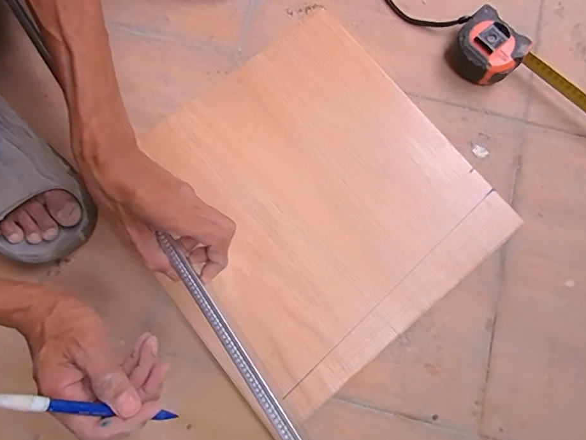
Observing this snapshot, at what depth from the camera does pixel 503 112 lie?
21.53 inches

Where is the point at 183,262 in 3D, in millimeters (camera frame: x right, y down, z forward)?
(-106, 41, 400)

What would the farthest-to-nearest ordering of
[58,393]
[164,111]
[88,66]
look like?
[164,111]
[88,66]
[58,393]

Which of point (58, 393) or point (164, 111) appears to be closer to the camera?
point (58, 393)

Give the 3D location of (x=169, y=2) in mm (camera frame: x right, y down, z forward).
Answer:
(-174, -307, 582)

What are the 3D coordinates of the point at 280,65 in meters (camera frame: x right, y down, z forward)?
(-0.016, -0.210, 0.556)

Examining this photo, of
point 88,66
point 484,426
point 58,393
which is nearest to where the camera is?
point 58,393

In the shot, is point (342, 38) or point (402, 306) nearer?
point (402, 306)

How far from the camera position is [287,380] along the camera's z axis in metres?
0.468

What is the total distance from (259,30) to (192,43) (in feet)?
0.314

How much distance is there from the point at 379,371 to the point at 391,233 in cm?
16.4

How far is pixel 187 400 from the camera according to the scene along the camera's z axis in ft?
1.555

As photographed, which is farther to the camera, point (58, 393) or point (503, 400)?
point (503, 400)

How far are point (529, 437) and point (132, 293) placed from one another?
485mm

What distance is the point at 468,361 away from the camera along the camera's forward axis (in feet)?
1.583

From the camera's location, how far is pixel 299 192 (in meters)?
0.518

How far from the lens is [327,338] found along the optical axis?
1.573 feet

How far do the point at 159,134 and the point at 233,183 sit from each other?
0.119 metres

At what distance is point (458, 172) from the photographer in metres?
0.521

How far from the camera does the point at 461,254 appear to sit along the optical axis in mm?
497

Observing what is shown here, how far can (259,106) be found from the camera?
21.35 inches

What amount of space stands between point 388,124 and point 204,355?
369 millimetres

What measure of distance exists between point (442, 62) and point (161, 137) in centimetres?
39.4
